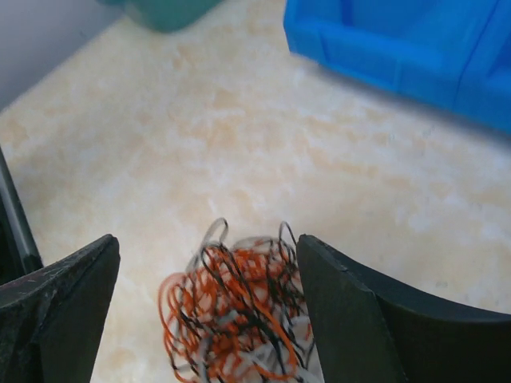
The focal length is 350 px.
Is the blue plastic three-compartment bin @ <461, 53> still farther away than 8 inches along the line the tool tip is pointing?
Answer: no
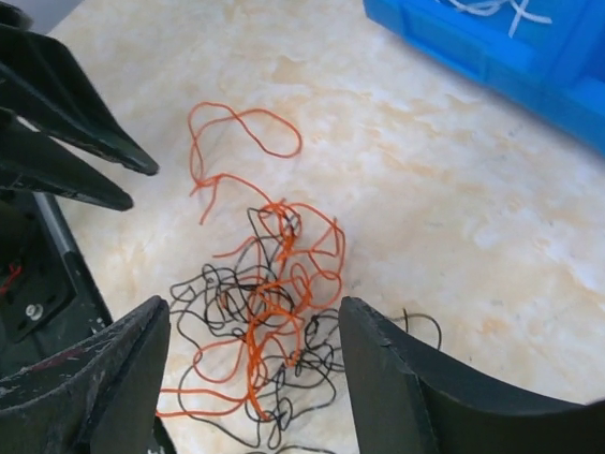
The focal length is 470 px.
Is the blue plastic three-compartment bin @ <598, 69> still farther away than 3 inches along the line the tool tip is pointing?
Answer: yes
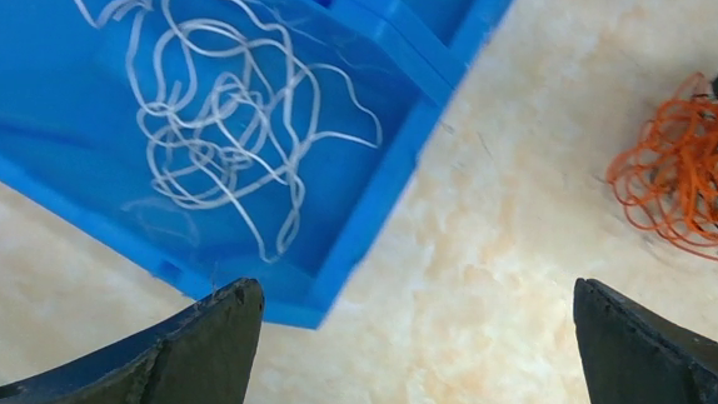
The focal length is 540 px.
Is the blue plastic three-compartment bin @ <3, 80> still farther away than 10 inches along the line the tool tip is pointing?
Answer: no
